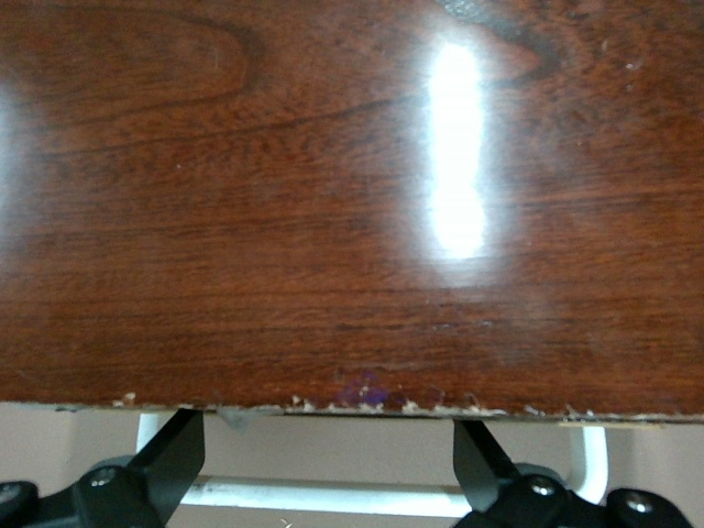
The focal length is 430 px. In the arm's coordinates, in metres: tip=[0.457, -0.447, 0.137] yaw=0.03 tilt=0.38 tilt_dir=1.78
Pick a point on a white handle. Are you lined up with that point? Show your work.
White handle: at (330, 495)
Going straight down, the gripper lands at: (357, 413)
Gap right in the image: about 0.001 m
Gap up in the image: about -0.022 m
Image right, in the arm's axes = (cos(yaw), sin(yaw)) = (cos(0.03), sin(0.03)) = (1.000, 0.030)
Image up, in the arm's axes = (-sin(yaw), cos(yaw)) = (-0.030, 1.000)
Move = gap right * image right + gap up * image up = 0.001 * (1.000, 0.030) + (-0.022) * (-0.030, 1.000) = (0.002, -0.022) m
New position = tip + move = (0.457, -0.447) + (0.002, -0.022) = (0.459, -0.469) m
Length of the move = sqrt(0.002^2 + (-0.022)^2) = 0.022 m
Lined up (within 0.02 m)? 0.022 >= 0.02, so no
